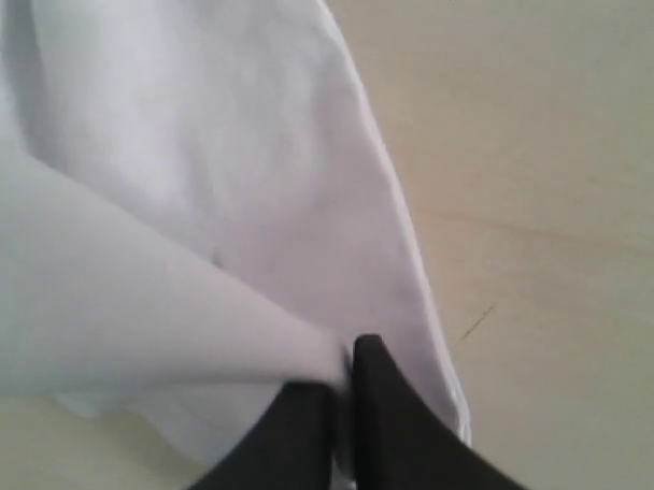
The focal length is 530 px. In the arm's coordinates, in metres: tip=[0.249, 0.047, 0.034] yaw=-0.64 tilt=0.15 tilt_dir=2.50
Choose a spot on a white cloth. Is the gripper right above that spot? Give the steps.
White cloth: at (211, 126)
Where the gripper would land: (359, 299)
Gap right in the image ≈ -0.046 m
Gap up in the image ≈ 0.047 m
Image right, in the arm's axes = (cos(yaw), sin(yaw)) = (cos(-0.64), sin(-0.64)) = (0.802, -0.597)
Image up, in the arm's axes = (-sin(yaw), cos(yaw)) = (0.597, 0.802)
Move = gap right × image right + gap up × image up = -0.046 × (0.802, -0.597) + 0.047 × (0.597, 0.802) = (-0.009, 0.065) m
Goal = tip + move = (0.249, 0.047) + (-0.009, 0.065) = (0.240, 0.112) m
Distance to move = √((-0.009)² + 0.065²) = 0.066 m
Lined up (within 0.02 m)? 0.066 ≥ 0.02, so no
